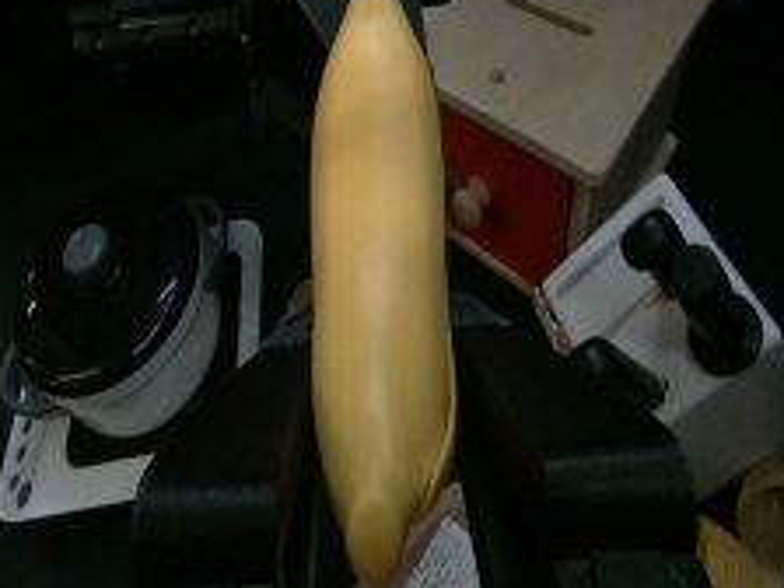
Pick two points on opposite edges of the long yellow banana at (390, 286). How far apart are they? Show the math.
Real size ~ 2.4 cm
Edges: (313, 286), (446, 286)
Apparent size = 446 - 313 = 133 px
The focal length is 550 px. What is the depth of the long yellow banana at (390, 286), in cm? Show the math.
Depth = focal length * real size / apparent size = 550 * 2.4 / 133 = 9.9 cm
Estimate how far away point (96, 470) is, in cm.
32.6
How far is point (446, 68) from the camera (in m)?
0.318
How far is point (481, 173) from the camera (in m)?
0.320
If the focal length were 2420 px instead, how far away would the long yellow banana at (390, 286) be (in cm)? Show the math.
Depth = focal length * real size / apparent size = 2420 * 2.4 / 133 = 43.7 cm
